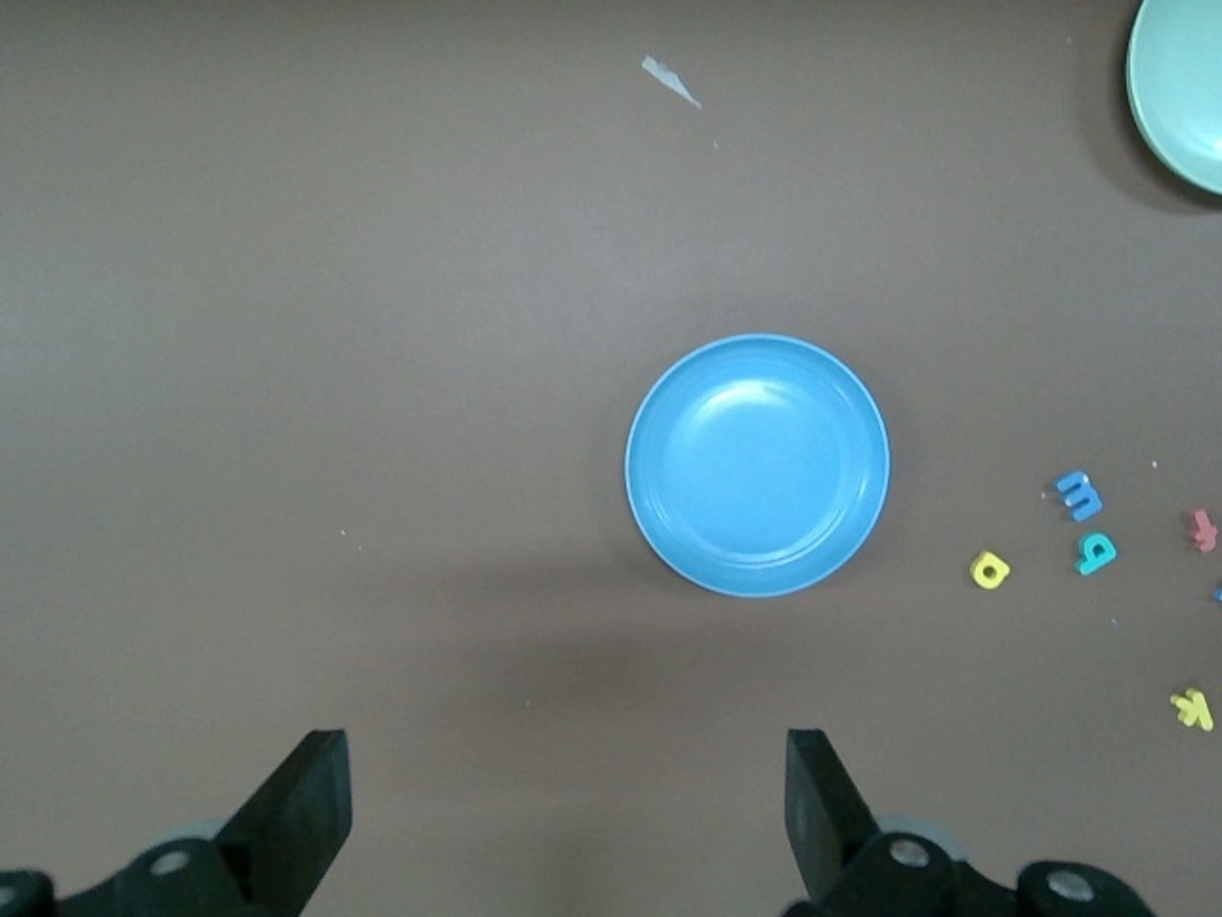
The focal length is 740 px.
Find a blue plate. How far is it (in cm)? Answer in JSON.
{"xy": [757, 467], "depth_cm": 56.9}
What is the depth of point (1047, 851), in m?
0.604
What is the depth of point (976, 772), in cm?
59.9
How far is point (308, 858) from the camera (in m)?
0.130
